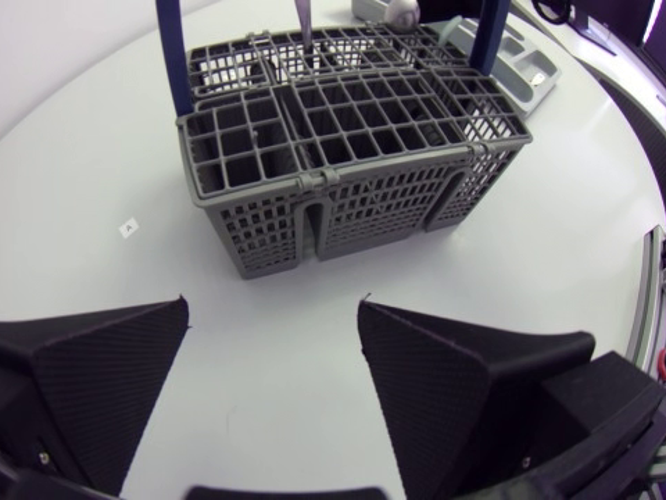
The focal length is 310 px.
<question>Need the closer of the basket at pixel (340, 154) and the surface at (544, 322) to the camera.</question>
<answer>That's the basket at pixel (340, 154).</answer>
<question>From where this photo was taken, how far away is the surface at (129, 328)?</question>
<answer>It's 0.062 m away.</answer>
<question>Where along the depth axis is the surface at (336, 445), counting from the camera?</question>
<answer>It's about 0.198 m away.</answer>
